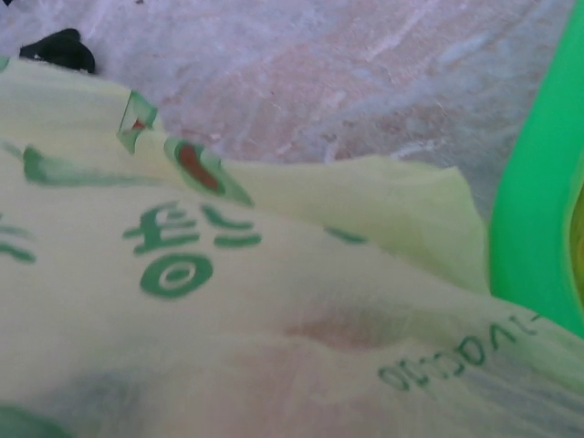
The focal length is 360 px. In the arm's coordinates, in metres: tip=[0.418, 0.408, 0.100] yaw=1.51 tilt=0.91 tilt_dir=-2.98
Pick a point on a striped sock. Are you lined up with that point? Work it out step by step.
Striped sock: at (59, 50)
Where the gripper would land if lowered vertically: (351, 363)
Offset right in the picture ~ -0.247 m
Offset up in the picture ~ 0.265 m
Picture right, in the arm's axes = (cos(yaw), sin(yaw)) = (cos(1.51), sin(1.51)) = (0.061, 0.998)
Picture up, in the arm's axes = (-sin(yaw), cos(yaw)) = (-0.998, 0.061)
Move = offset right * picture right + offset up * picture up = -0.247 * (0.061, 0.998) + 0.265 * (-0.998, 0.061) = (-0.280, -0.230) m
New position = tip + move = (0.418, 0.408) + (-0.280, -0.230) = (0.138, 0.178) m
Distance to move = sqrt((-0.280)**2 + (-0.230)**2) = 0.362 m
Lined up (within 0.02 m)? 0.362 >= 0.02, so no
